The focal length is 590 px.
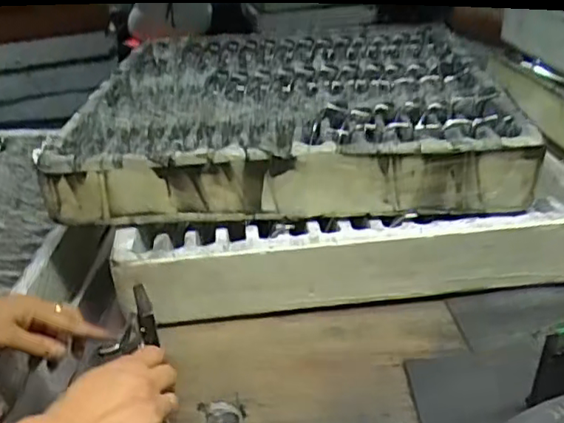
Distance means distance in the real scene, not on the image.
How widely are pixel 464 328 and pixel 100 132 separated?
507 mm

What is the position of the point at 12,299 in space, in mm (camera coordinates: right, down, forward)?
(-257, 84, 559)

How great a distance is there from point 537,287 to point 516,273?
0.115ft

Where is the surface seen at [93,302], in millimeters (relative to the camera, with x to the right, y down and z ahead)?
(-246, 118, 768)

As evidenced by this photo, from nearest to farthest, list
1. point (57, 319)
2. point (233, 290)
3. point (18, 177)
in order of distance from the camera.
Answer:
1. point (57, 319)
2. point (233, 290)
3. point (18, 177)

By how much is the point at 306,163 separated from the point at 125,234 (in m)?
0.220

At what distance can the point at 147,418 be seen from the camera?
0.445 meters

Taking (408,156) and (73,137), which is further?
(73,137)

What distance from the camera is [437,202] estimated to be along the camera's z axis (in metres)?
0.643

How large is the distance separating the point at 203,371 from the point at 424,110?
17.36 inches

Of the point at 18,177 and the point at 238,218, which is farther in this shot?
the point at 18,177

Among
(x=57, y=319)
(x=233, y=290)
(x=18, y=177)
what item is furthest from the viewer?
(x=18, y=177)

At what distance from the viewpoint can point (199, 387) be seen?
591mm

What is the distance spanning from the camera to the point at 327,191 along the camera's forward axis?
635mm

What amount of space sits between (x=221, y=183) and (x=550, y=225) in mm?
356

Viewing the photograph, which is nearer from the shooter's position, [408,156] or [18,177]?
[408,156]

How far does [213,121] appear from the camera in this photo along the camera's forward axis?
0.770m

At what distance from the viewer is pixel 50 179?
641 millimetres

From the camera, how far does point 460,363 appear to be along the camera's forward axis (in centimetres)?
60.8

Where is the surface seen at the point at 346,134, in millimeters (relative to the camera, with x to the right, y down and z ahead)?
(73, -88, 683)

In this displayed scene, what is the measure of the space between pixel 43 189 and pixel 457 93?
527 mm

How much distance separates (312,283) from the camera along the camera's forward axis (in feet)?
2.123

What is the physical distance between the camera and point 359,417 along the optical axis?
551mm
